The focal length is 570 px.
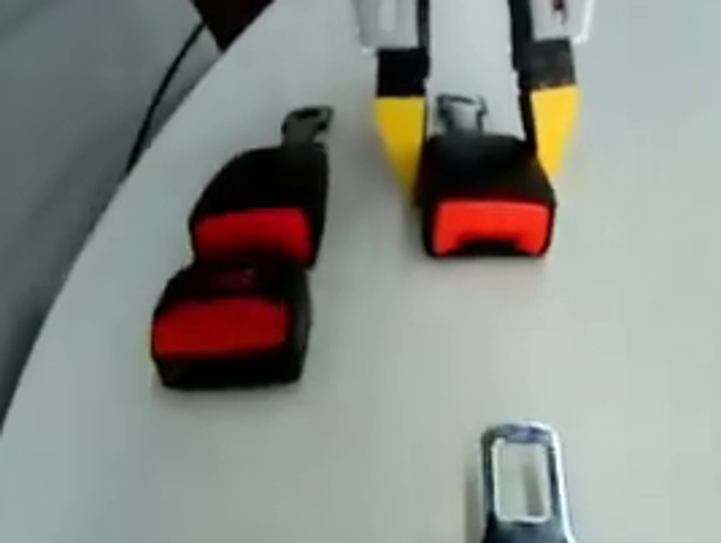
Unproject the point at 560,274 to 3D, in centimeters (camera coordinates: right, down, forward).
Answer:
(7.8, 0.0, 21.6)

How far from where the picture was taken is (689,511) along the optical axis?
134 mm

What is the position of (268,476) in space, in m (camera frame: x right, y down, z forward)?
(-0.029, 0.058, 0.161)

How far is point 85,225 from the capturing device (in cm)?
31.3

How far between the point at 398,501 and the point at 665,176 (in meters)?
0.23

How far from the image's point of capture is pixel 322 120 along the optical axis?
0.32 metres

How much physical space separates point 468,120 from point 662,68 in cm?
23.5

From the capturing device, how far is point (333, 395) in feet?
0.59

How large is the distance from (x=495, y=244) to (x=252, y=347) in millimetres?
100

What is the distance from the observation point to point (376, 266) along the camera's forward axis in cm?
22.7

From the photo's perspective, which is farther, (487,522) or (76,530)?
(76,530)

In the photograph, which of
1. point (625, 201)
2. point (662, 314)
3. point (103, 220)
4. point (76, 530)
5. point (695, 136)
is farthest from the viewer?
point (695, 136)

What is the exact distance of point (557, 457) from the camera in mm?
143

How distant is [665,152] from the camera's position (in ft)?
0.97

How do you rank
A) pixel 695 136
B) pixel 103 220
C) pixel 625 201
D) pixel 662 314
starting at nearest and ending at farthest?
pixel 662 314 < pixel 625 201 < pixel 103 220 < pixel 695 136

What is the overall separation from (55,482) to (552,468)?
6.42 inches

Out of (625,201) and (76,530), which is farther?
(625,201)

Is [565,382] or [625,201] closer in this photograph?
[565,382]

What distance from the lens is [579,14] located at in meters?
0.22

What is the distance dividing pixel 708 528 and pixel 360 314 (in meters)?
0.14

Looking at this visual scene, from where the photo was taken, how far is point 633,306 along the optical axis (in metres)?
0.20

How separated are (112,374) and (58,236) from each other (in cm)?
13.3

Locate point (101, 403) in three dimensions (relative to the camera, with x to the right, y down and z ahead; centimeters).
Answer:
(-9.7, 4.1, 19.1)
